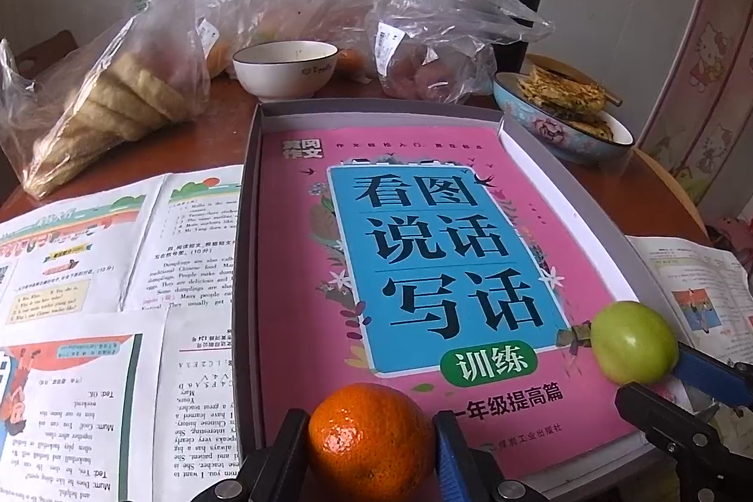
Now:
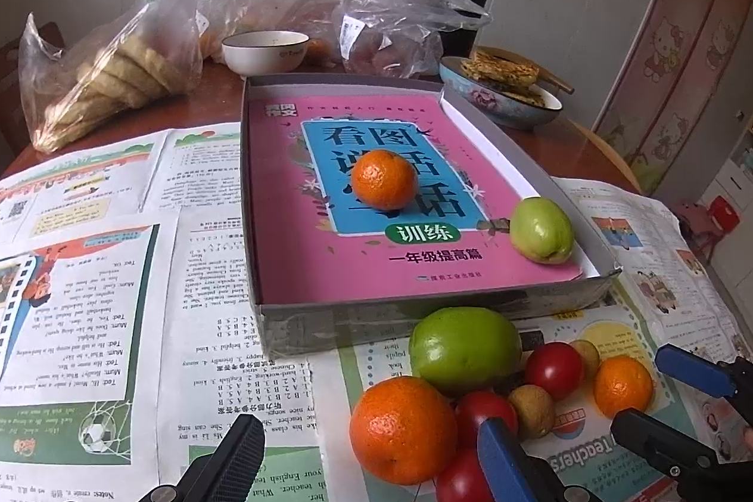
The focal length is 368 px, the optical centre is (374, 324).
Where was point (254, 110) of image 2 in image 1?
[268, 150]
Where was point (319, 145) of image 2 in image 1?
[350, 207]
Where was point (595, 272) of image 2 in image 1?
[687, 401]
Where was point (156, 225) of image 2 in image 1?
[138, 336]
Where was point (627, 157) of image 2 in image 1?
[674, 173]
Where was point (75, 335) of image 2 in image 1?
[57, 487]
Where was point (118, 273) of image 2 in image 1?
[94, 408]
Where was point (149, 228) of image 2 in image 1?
[129, 338]
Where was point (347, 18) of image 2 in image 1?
[382, 26]
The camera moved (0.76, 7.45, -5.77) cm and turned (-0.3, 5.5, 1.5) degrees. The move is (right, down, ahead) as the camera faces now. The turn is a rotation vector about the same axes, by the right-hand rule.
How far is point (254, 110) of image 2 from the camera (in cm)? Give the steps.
Same point in image 1: (268, 150)
Lens distortion: too large to triangulate
Estimated depth ≈ 30.1 cm
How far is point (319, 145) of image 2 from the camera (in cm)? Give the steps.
Same point in image 1: (350, 207)
Lens distortion: too large to triangulate
Estimated depth ≈ 27.5 cm
